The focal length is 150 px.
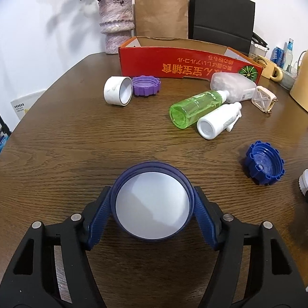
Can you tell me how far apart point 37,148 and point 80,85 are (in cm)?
18.5

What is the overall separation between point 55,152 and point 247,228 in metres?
0.203

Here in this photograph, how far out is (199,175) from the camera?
5.44 inches

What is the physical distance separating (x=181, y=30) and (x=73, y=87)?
1.452ft

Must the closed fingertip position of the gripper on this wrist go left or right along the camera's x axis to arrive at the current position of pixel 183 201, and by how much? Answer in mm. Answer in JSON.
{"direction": "right", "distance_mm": 26}

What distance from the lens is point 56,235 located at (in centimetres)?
5.8

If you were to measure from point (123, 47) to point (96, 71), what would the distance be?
0.132 meters

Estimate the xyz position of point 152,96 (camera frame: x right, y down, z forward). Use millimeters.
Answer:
(-1, -94, 226)

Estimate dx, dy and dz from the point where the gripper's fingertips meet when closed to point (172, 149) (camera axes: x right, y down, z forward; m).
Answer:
(0.022, -0.037, 0.026)

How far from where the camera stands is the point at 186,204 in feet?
0.355

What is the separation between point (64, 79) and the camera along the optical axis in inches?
12.02

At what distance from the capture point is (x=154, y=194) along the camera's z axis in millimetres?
115

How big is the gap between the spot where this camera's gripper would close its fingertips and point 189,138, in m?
0.077

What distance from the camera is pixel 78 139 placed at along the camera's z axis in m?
0.166

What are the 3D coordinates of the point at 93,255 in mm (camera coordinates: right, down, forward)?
(-48, 82, 89)

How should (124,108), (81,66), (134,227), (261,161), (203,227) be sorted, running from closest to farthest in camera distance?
(203,227)
(134,227)
(261,161)
(124,108)
(81,66)

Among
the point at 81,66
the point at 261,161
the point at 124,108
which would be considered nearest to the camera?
the point at 261,161

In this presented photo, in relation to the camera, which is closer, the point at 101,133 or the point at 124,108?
the point at 101,133

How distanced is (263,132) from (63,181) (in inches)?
11.04

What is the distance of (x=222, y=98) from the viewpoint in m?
0.193

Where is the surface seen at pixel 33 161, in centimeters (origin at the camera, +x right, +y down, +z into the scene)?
(-15.6, 1.1, 14.3)

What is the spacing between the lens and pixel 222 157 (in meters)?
0.152

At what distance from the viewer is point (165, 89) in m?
0.243

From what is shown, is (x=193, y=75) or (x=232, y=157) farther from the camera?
(x=193, y=75)

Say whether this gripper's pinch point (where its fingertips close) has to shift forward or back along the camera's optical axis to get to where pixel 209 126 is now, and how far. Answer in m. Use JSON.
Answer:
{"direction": "forward", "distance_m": 0.020}

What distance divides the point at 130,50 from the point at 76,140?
0.199 metres
